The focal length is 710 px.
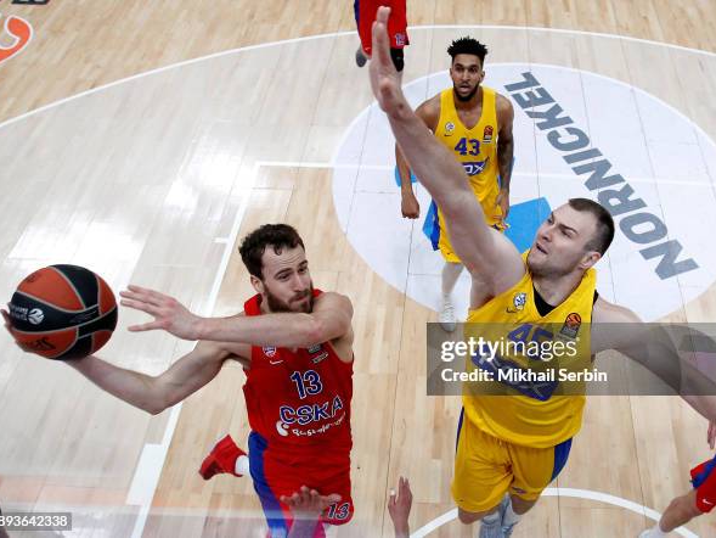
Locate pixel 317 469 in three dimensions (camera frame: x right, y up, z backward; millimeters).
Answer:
(-185, -923, -3297)

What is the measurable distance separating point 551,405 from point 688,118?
490cm

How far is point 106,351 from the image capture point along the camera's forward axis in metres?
4.98

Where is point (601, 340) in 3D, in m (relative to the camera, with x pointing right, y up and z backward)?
(0.96, -0.28, -2.81)

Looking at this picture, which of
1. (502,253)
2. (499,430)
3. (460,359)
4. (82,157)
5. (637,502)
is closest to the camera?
(502,253)

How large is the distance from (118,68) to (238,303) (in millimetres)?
3938

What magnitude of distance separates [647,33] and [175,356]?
254 inches

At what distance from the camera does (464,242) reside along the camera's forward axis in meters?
2.43

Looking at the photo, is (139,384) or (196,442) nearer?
(139,384)

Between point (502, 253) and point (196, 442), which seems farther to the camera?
point (196, 442)

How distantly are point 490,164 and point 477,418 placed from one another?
210 centimetres

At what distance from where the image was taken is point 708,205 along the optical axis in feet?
19.4

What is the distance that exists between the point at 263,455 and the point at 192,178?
3597 mm

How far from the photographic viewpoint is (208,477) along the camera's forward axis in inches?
162

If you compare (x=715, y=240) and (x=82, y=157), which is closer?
(x=715, y=240)

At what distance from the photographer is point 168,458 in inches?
171

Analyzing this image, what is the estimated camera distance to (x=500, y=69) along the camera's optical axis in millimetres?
7418

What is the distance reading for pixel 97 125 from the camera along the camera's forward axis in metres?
7.02

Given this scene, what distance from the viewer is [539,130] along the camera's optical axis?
6687 mm

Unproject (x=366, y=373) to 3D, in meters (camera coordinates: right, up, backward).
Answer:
(0.06, -0.69, -4.77)

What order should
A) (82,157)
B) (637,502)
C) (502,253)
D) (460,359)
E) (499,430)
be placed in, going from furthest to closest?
(82,157) > (460,359) > (637,502) > (499,430) > (502,253)

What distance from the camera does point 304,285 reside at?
118 inches

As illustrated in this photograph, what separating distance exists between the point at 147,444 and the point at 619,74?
5.88 meters
